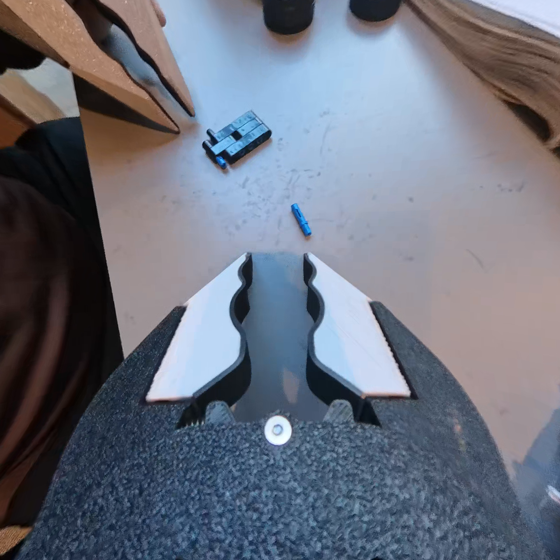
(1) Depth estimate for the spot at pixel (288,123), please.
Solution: 0.180 m
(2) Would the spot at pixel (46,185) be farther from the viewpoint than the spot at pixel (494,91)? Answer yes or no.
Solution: yes
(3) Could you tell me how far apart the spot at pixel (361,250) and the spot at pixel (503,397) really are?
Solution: 0.113 m
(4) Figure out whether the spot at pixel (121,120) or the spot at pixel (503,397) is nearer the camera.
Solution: the spot at pixel (503,397)
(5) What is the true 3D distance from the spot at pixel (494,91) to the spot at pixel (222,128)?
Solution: 0.206 m
